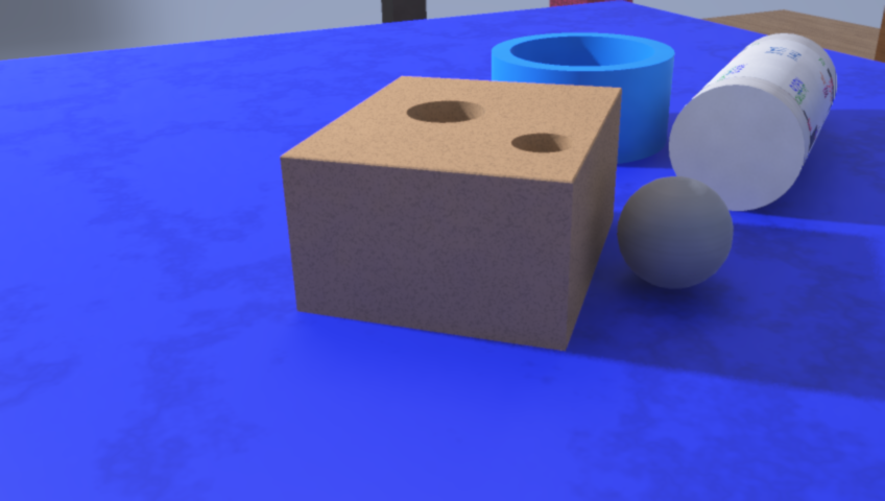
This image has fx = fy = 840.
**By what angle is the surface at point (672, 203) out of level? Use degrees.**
37

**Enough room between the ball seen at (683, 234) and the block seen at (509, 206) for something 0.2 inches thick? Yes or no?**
yes

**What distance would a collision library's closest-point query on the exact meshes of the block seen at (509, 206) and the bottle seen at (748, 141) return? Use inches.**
1.3

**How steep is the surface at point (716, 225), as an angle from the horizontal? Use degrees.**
63

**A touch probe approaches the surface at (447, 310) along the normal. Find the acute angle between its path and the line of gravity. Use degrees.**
90

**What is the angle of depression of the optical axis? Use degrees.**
25

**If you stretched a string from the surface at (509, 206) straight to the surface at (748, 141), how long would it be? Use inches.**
5.9

